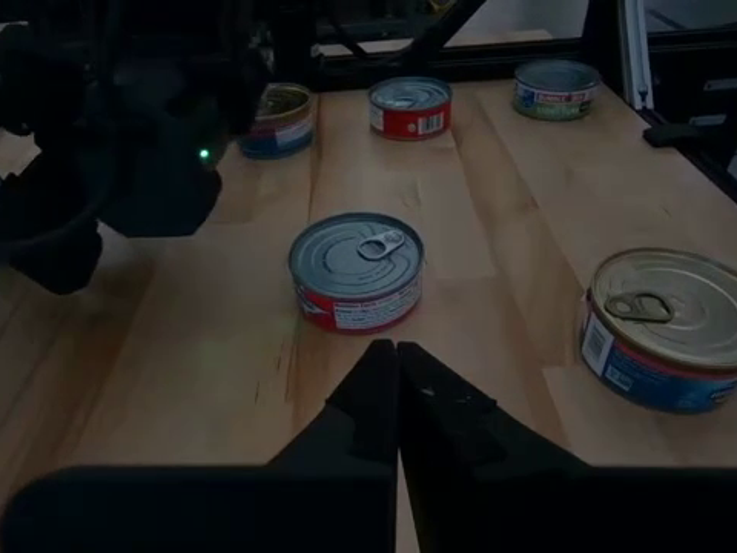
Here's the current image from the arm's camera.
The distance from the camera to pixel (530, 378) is 10.8 inches.
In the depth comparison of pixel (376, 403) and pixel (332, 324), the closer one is pixel (376, 403).
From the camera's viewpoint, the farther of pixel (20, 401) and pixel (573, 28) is pixel (573, 28).
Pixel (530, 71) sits 20.8 inches from the camera.
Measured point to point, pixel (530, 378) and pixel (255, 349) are 6.3 inches apart.
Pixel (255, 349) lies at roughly 11.8 inches from the camera.
